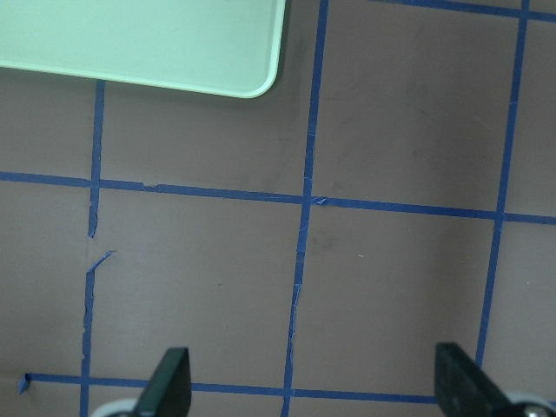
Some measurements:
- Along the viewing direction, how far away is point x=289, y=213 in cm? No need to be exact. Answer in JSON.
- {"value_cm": 47}
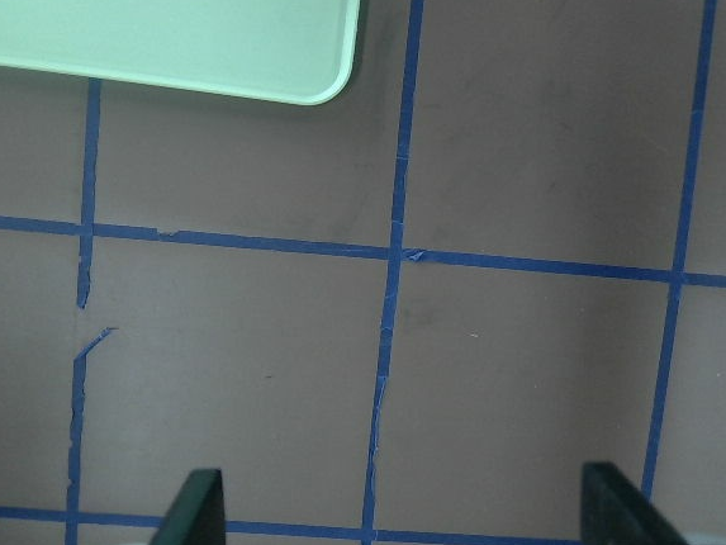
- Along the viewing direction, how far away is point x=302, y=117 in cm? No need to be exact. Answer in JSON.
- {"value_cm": 46}
